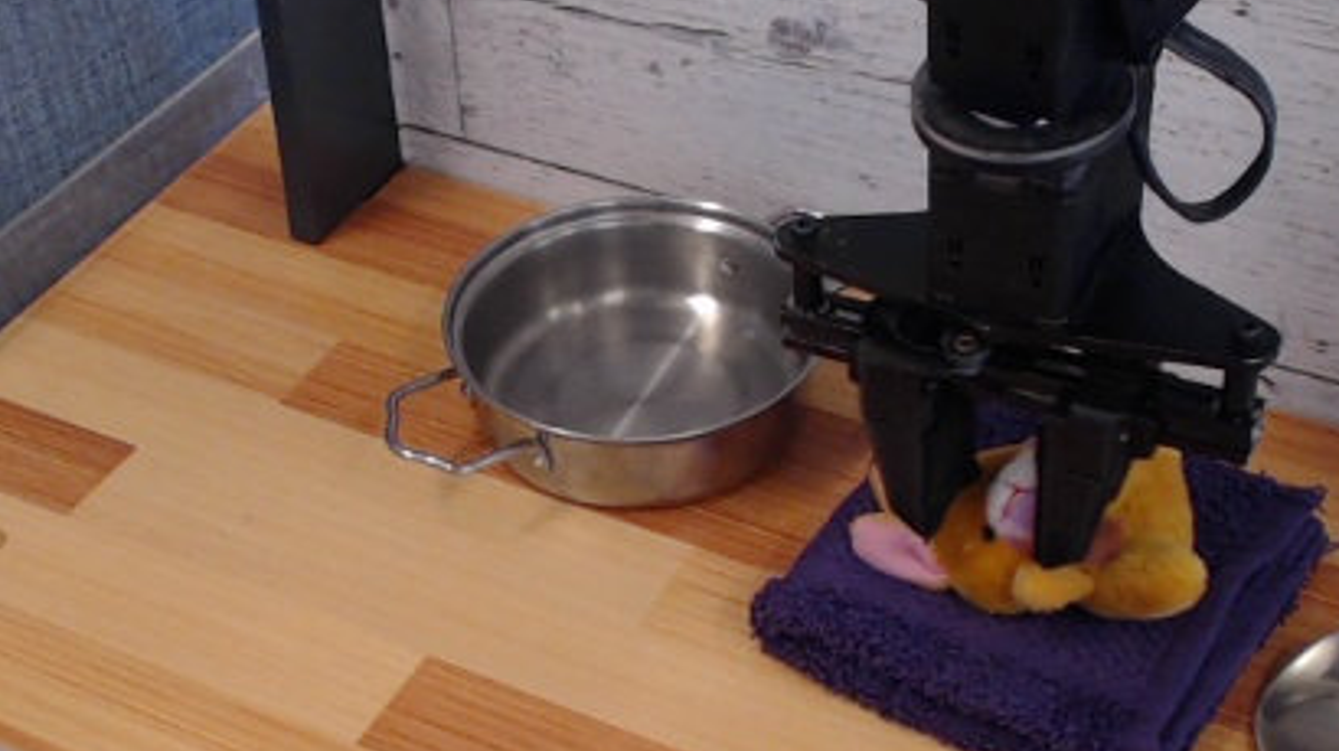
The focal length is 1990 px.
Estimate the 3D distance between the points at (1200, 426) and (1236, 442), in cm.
0.8
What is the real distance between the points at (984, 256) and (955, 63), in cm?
4.0
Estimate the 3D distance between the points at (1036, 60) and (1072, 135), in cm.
1.6
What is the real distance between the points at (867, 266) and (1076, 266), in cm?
4.6
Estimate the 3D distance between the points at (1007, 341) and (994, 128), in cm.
4.8
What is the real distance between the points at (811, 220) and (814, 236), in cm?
0.6
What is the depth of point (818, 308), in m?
0.42
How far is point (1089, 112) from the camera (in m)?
0.35
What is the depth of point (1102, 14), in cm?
33.9
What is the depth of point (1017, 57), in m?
0.34
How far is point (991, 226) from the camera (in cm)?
36.9
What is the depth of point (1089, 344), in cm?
37.9
